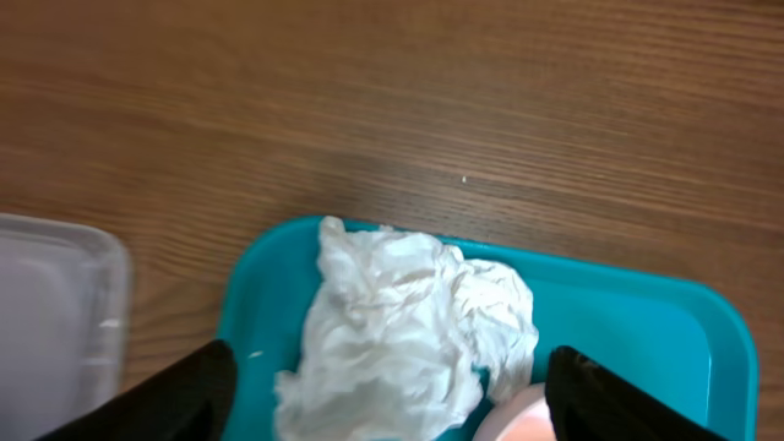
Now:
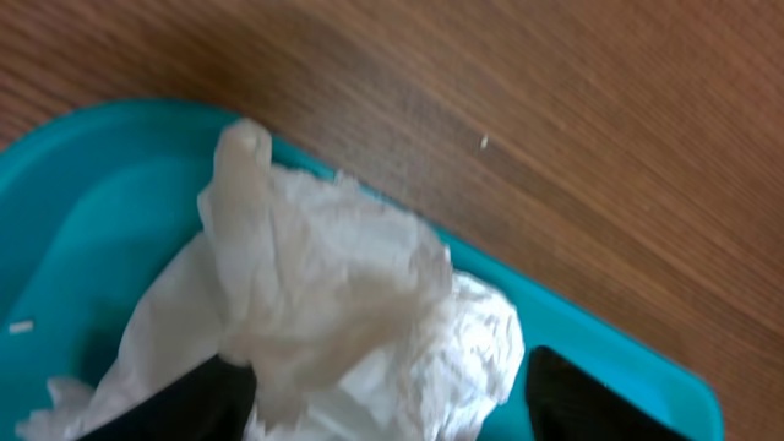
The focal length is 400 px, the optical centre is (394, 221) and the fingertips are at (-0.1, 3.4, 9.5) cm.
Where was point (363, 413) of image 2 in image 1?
[438, 352]
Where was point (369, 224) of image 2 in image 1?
[400, 244]
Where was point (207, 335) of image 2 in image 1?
[338, 323]
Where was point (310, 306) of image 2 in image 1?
[381, 287]
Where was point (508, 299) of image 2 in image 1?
[508, 265]
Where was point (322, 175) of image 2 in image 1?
[371, 230]
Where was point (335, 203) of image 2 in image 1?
[380, 240]
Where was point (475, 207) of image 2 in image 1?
[474, 217]
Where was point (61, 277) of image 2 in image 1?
[265, 325]
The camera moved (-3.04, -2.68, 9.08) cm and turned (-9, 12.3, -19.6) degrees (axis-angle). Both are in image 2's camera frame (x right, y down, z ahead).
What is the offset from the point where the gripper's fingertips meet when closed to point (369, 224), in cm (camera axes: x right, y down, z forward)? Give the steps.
Match in image 1: (400, 244)
Lens distortion: small
With the camera's turn undone = (400, 244) rotated by (9, -12.3, 19.6) degrees = (317, 168)
Shift in y = 168 − 224 = -56 px
Pixels from centre = 168 − 221 = -53 px
Depth = (focal length × move down − pixels from centre × move ahead) / shift = (400 × (-2.68) − (-53) × 9.08) / (-56) = (-1072 − (-481.24)) / (-56) = -590.76 / (-56) = 10.5 cm
Right of the camera = (x − centre x) × depth / focal length = (369 − 394) × 10.5 / 400 = -0.7 cm
Down from the camera = (y − centre y) × depth / focal length = (224 − 221) × 10.5 / 400 = 0.1 cm
Offset = (right, down, depth) − fingertips = (-0.7, 0.1, 10.5) − (-0.1, 3.4, 9.5) = (-0.6, -3.3, 1.0) cm
Between the fingers? no
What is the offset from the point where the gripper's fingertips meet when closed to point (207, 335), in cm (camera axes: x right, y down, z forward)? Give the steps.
Match in image 1: (338, 323)
Lens distortion: small
With the camera's turn undone = (338, 323) rotated by (9, -12.3, 19.6) degrees = (228, 223)
Shift in y = 223 − 335 = -112 px
Pixels from centre = 223 − 221 = 2 px
Depth = (focal length × move down − pixels from centre × move ahead) / shift = (400 × (-2.68) − 2 × 9.08) / (-112) = (-1072 − 18.16) / (-112) = -1090.16 / (-112) = 9.7 cm
Right of the camera = (x − centre x) × depth / focal length = (207 − 394) × 9.7 / 400 = -4.5 cm
Down from the camera = (y − centre y) × depth / focal length = (335 − 221) × 9.7 / 400 = 2.8 cm
Offset = (right, down, depth) − fingertips = (-4.5, 2.8, 9.7) − (-0.1, 3.4, 9.5) = (-4.4, -0.6, 0.2) cm
Between the fingers? maybe
